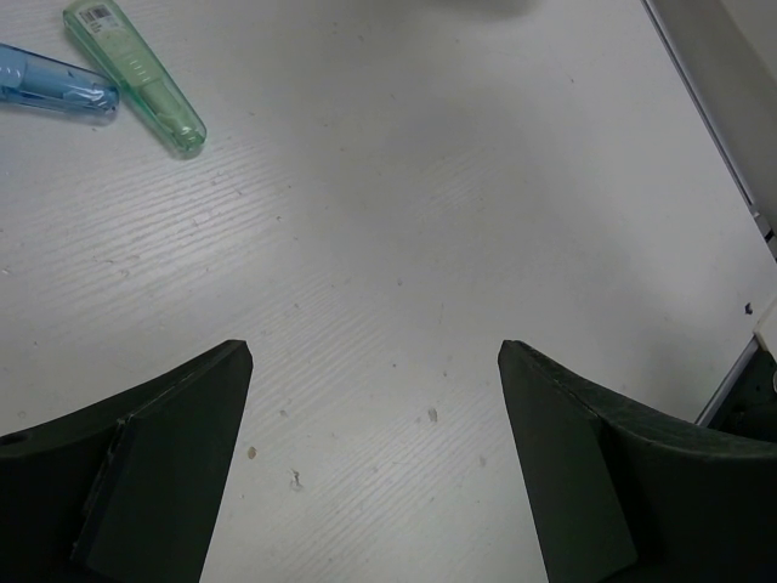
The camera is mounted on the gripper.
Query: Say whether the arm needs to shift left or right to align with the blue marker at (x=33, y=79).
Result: My answer: left.
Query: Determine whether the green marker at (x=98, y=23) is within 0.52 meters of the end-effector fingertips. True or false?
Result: true
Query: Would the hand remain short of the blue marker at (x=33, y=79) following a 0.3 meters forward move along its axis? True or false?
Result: false
